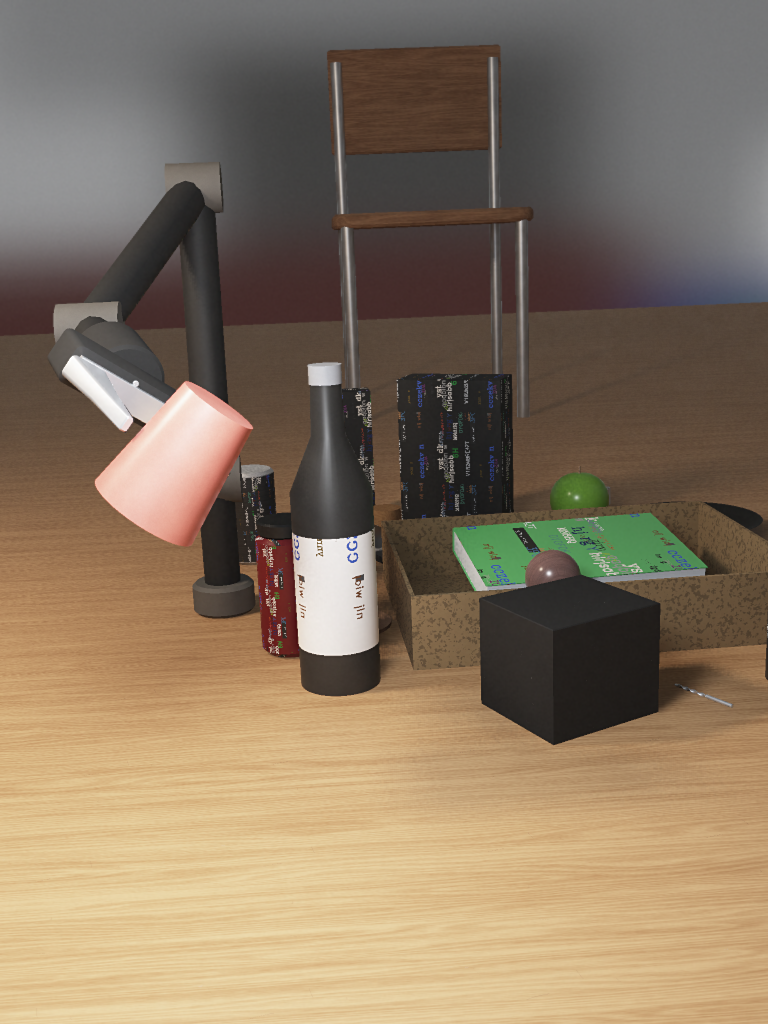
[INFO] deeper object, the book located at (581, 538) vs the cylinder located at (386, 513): The cylinder
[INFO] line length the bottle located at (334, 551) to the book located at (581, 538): 1.2 ft
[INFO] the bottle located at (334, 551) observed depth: 3.3 ft
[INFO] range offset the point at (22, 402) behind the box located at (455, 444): 5.3 ft
